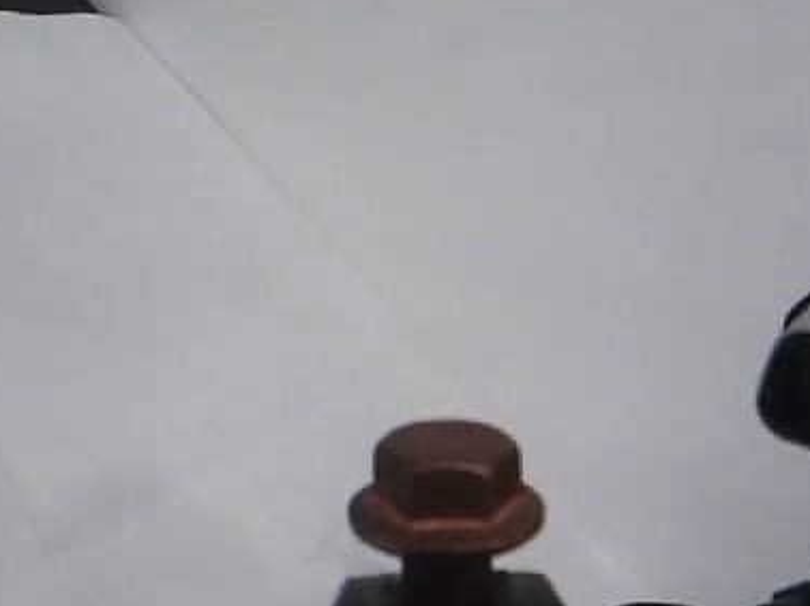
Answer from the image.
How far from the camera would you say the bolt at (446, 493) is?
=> 10.5 cm
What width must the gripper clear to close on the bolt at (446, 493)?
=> 1.8 cm
